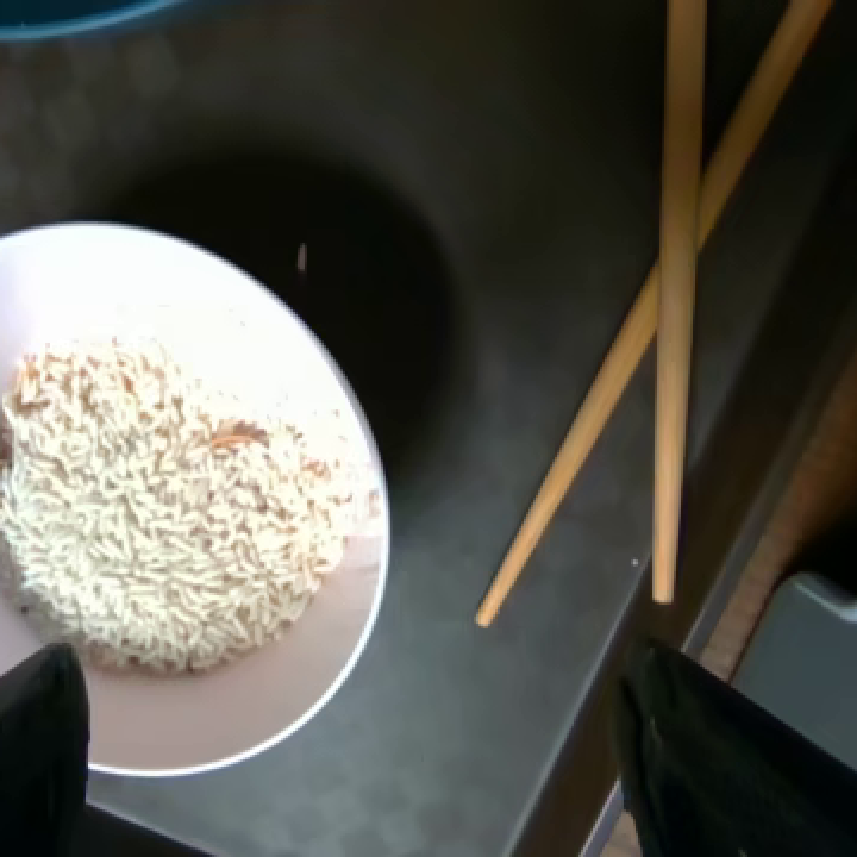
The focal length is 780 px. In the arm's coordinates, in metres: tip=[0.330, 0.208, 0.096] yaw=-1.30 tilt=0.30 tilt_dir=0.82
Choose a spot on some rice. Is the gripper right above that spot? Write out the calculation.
Rice: pixel (172, 510)
Where the gripper would land: (387, 549)
Gap right in the image ≈ -0.056 m
Gap up in the image ≈ -0.003 m
Image right, in the arm's axes = (cos(yaw), sin(yaw)) = (cos(-1.30), sin(-1.30)) = (0.267, -0.964)
Image up, in the arm's axes = (-sin(yaw), cos(yaw)) = (0.964, 0.267)
Move = gap right × image right + gap up × image up = -0.056 × (0.267, -0.964) + (-0.003) × (0.964, 0.267) = (-0.018, 0.053) m
New position = tip + move = (0.330, 0.208) + (-0.018, 0.053) = (0.312, 0.261) m
Length of the move = √((-0.018)² + 0.053²) = 0.056 m
Lined up (within 0.02 m)? 0.056 ≥ 0.02, so no
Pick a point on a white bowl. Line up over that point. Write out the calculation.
White bowl: pixel (72, 282)
Where the gripper would land: (387, 549)
Gap right in the image ≈ -0.074 m
Gap up in the image ≈ 0.053 m
Image right, in the arm's axes = (cos(yaw), sin(yaw)) = (cos(-1.30), sin(-1.30)) = (0.267, -0.964)
Image up, in the arm's axes = (-sin(yaw), cos(yaw)) = (0.964, 0.267)
Move = gap right × image right + gap up × image up = -0.074 × (0.267, -0.964) + 0.053 × (0.964, 0.267) = (0.031, 0.085) m
New position = tip + move = (0.330, 0.208) + (0.031, 0.085) = (0.361, 0.293) m
Length of the move = √(0.031² + 0.085²) = 0.090 m
Lined up already (within 0.02 m)? 0.090 ≥ 0.02, so no
